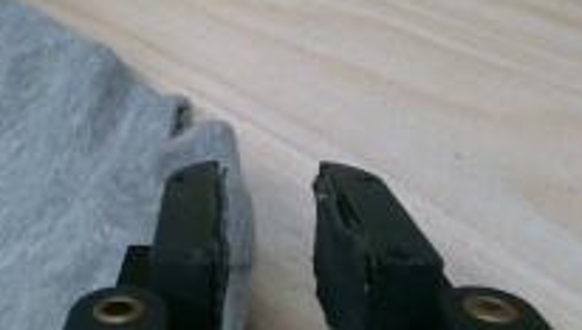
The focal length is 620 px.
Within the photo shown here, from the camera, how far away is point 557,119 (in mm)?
156

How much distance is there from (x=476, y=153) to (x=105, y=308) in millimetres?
109

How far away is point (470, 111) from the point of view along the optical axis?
0.160 m

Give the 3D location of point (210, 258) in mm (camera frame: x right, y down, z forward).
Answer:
(-10, 11, 74)

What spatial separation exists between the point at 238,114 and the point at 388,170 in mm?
42

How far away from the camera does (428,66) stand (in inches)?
6.61

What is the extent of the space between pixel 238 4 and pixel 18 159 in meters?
0.079

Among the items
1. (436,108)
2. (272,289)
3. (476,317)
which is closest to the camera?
(476,317)

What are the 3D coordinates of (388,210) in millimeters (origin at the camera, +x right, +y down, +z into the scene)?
(12, 6, 81)

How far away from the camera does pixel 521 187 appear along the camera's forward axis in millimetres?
148

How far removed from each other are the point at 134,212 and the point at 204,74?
0.161 ft

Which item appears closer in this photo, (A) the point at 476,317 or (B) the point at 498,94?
(A) the point at 476,317

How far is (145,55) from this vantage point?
0.180 m

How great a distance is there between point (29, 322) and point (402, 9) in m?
0.128

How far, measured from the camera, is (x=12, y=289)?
0.138 m

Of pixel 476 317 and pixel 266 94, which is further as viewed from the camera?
pixel 266 94

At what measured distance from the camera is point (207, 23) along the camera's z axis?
0.183 m

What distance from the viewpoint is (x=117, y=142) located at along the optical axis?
16.1cm

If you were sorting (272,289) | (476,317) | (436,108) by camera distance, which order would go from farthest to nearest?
1. (436,108)
2. (272,289)
3. (476,317)

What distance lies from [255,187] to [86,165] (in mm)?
46

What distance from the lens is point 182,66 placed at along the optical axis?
176 millimetres

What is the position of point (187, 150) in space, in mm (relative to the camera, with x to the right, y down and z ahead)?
(-25, -3, 148)

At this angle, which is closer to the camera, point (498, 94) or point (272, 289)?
point (272, 289)
